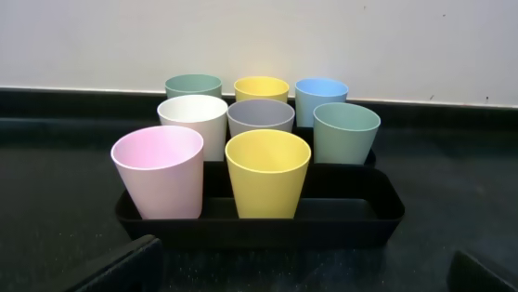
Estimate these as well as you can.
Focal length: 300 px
Would shoving the pink cup near (158, 152) rightward bring it closer to the middle of the picture?

Yes.

Looking from the camera, where would a wedge on the pink cup near (158, 152) stop it from drifting sideways into the yellow cup near (269, 153), left or right?

Right.

